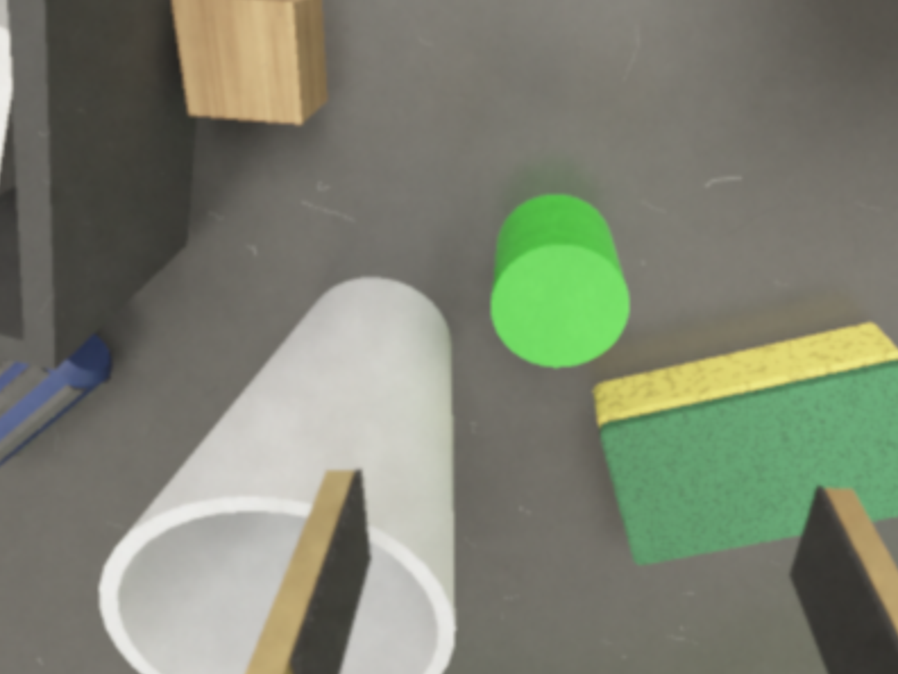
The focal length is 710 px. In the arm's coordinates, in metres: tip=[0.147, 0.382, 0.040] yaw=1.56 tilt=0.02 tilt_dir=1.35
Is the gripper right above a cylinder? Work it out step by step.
Cylinder: at (556, 282)
Spot straight below the gripper: (559, 282)
Error right in the picture ≈ -0.001 m
Error up in the picture ≈ 0.000 m
Picture right, in the arm's axes = (cos(yaw), sin(yaw)) = (cos(1.56), sin(1.56)) = (0.011, 1.000)
Picture up, in the arm's axes = (-sin(yaw), cos(yaw)) = (-1.000, 0.011)
Move = error right * picture right + error up * picture up = -0.001 * (0.011, 1.000) + 0.000 * (-1.000, 0.011) = (0.000, -0.001) m
Target = tip + move = (0.147, 0.382) + (0.000, -0.001) = (0.147, 0.381) m
Distance to move = sqrt(0.000^2 + (-0.001)^2) = 0.001 m
Lined up (within 0.02 m)? 0.001 < 0.02, so yes
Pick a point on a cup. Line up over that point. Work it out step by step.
Cup: at (277, 457)
Spot straight below the gripper: (559, 282)
Error right in the picture ≈ -0.055 m
Error up in the picture ≈ -0.010 m
Picture right, in the arm's axes = (cos(yaw), sin(yaw)) = (cos(1.56), sin(1.56)) = (0.011, 1.000)
Picture up, in the arm's axes = (-sin(yaw), cos(yaw)) = (-1.000, 0.011)
Move = error right * picture right + error up * picture up = -0.055 * (0.011, 1.000) + (-0.010) * (-1.000, 0.011) = (0.009, -0.055) m
Target = tip + move = (0.147, 0.382) + (0.009, -0.055) = (0.156, 0.327) m
Distance to move = sqrt(0.009^2 + (-0.055)^2) = 0.056 m
Lined up to begin with (within 0.02 m)? 0.056 >= 0.02, so no
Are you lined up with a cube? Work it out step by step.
Cube: at (250, 51)
Spot straight below the gripper: (559, 282)
Error right in the picture ≈ -0.074 m
Error up in the picture ≈ 0.050 m
Picture right, in the arm's axes = (cos(yaw), sin(yaw)) = (cos(1.56), sin(1.56)) = (0.011, 1.000)
Picture up, in the arm's axes = (-sin(yaw), cos(yaw)) = (-1.000, 0.011)
Move = error right * picture right + error up * picture up = -0.074 * (0.011, 1.000) + 0.050 * (-1.000, 0.011) = (-0.051, -0.073) m
Target = tip + move = (0.147, 0.382) + (-0.051, -0.073) = (0.096, 0.309) m
Distance to move = sqrt((-0.051)^2 + (-0.073)^2) = 0.089 m
Lined up (within 0.02 m)? 0.089 >= 0.02, so no
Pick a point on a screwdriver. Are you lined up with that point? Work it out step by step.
Screwdriver: at (10, 416)
Spot straight below the gripper: (559, 282)
Error right in the picture ≈ -0.163 m
Error up in the picture ≈ -0.058 m
Picture right, in the arm's axes = (cos(yaw), sin(yaw)) = (cos(1.56), sin(1.56)) = (0.011, 1.000)
Picture up, in the arm's axes = (-sin(yaw), cos(yaw)) = (-1.000, 0.011)
Move = error right * picture right + error up * picture up = -0.163 * (0.011, 1.000) + (-0.058) * (-1.000, 0.011) = (0.056, -0.164) m
Target = tip + move = (0.147, 0.382) + (0.056, -0.164) = (0.203, 0.218) m
Distance to move = sqrt(0.056^2 + (-0.164)^2) = 0.173 m
Lined up (within 0.02 m)? 0.173 >= 0.02, so no
